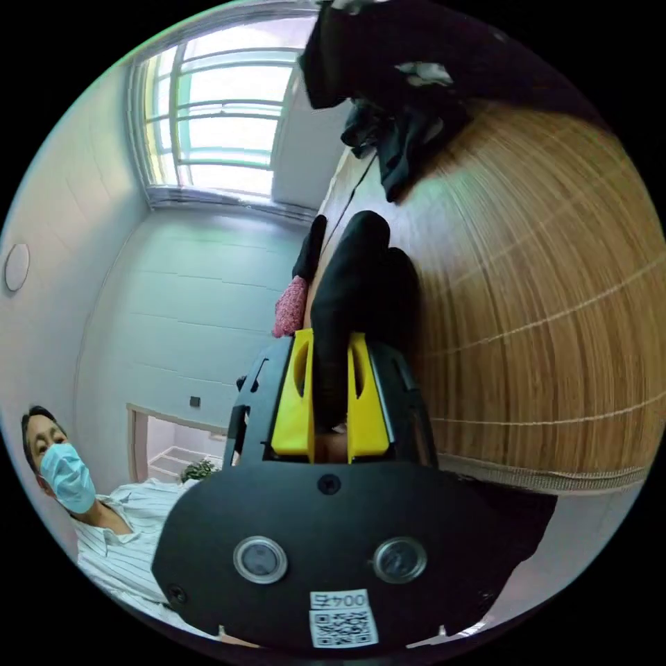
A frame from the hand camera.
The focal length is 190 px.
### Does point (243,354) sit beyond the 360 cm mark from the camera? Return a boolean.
False

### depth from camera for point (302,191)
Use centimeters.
234.0 cm.

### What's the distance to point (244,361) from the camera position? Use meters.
2.277 m.

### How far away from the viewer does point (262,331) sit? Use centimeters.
244.2 cm.

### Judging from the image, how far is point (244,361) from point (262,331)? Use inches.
18.0 in.

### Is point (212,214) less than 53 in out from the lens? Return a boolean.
False

